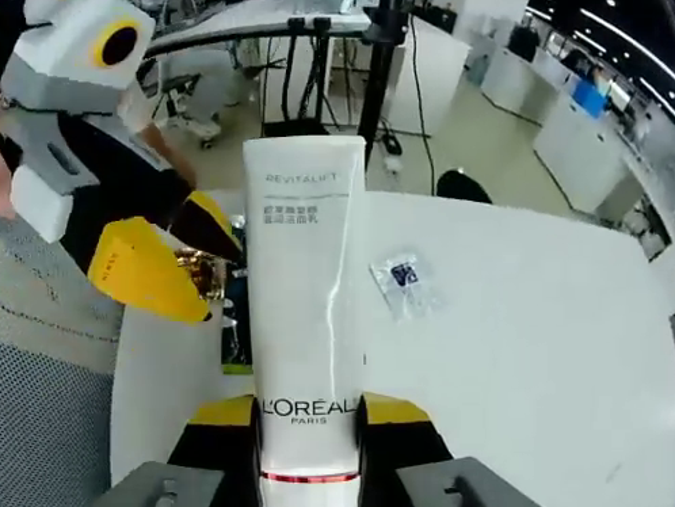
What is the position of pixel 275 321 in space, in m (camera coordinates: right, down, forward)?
(-0.023, 0.025, 0.102)

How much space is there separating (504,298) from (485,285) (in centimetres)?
3.0

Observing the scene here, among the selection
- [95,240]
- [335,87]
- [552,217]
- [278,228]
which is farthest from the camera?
[335,87]

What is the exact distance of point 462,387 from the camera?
0.728 feet

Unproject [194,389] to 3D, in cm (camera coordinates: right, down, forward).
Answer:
(-11.2, 10.7, 18.8)

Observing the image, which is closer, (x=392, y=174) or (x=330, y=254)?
(x=330, y=254)

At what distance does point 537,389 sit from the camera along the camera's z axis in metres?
0.226

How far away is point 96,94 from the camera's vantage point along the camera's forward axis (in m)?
0.093

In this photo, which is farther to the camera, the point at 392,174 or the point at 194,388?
the point at 392,174

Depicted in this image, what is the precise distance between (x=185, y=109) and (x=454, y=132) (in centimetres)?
191.8

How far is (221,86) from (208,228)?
1573 millimetres

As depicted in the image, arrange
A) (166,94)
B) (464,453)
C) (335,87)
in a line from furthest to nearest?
(335,87), (166,94), (464,453)

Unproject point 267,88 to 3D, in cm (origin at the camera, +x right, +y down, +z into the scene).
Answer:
(-37.4, -95.2, 141.3)

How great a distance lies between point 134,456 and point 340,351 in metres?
0.208

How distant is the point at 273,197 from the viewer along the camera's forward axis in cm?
11.8

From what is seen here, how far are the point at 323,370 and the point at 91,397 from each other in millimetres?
231

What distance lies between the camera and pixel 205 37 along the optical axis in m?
0.202

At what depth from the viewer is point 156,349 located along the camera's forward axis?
0.652 feet

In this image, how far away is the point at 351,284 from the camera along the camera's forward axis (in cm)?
11.1

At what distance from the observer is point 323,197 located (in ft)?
0.391

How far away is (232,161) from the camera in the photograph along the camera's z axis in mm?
1378

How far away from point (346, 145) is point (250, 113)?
6.191ft

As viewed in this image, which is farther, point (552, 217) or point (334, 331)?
point (552, 217)
